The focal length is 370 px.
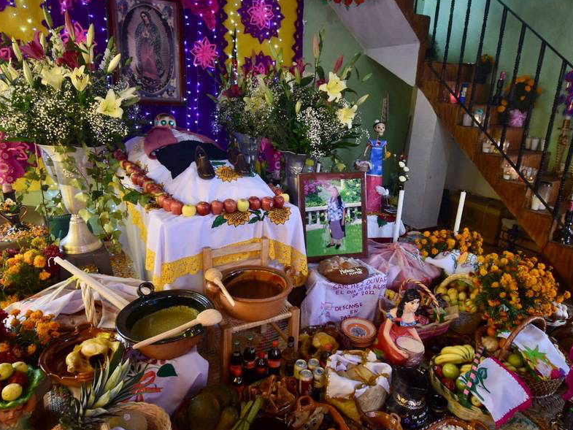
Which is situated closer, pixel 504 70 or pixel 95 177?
pixel 95 177

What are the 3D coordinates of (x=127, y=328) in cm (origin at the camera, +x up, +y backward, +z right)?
(-42, -137, -58)

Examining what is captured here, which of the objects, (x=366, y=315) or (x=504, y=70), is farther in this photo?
(x=504, y=70)

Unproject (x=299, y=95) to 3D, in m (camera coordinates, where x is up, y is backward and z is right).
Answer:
(0.76, -2.38, 0.08)

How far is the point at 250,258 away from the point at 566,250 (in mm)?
2673

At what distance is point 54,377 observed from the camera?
1.14 meters

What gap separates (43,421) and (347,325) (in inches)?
55.9

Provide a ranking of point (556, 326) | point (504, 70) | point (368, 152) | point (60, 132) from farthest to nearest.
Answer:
1. point (504, 70)
2. point (368, 152)
3. point (556, 326)
4. point (60, 132)

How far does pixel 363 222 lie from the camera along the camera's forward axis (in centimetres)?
251

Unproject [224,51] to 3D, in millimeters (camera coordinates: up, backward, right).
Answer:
(1536, -3520, -584)

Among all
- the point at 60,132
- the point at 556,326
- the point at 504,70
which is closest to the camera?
the point at 60,132

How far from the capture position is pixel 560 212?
11.0 ft

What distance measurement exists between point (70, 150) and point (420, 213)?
3.70 metres

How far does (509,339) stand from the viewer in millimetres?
1674

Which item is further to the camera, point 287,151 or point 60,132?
point 287,151

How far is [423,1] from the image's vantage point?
483 centimetres

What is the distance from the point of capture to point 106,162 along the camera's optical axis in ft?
6.62

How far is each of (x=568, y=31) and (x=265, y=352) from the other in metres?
4.34

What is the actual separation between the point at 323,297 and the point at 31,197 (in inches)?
105

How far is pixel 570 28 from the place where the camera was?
12.3 feet

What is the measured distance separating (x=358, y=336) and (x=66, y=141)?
1.80 m

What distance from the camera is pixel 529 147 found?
3.98 metres

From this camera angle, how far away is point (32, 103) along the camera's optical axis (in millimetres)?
1773
